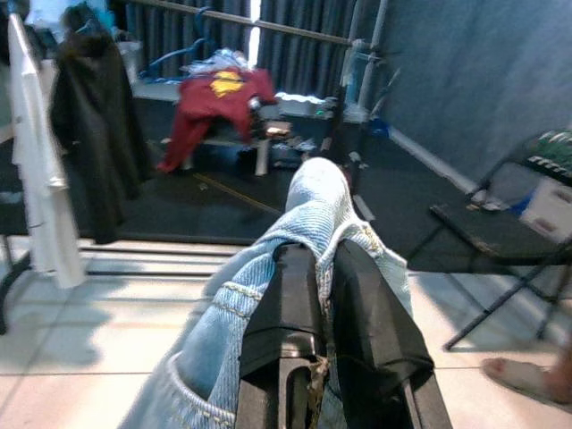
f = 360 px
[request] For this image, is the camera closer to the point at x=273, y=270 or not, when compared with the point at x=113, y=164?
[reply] yes
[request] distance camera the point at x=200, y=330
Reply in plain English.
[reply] The distance between the lens and the point at x=200, y=330 is 9.5cm.
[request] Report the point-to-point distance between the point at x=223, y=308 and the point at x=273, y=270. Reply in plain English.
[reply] In the real scene, the point at x=223, y=308 and the point at x=273, y=270 are separated by 1.8cm, point to point.
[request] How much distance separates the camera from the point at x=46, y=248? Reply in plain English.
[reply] The distance between the camera and the point at x=46, y=248 comes out to 91.7cm.
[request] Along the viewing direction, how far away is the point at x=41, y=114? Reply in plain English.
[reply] Seen from the camera, the point at x=41, y=114 lies at a depth of 73.3cm.
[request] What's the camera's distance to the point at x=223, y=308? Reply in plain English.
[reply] Seen from the camera, the point at x=223, y=308 lies at a depth of 9.2cm.
